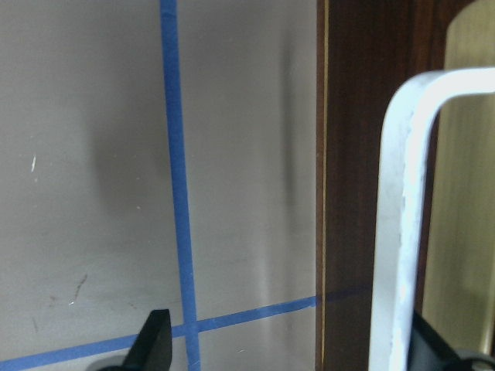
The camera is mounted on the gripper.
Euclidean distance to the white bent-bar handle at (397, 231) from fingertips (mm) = 65
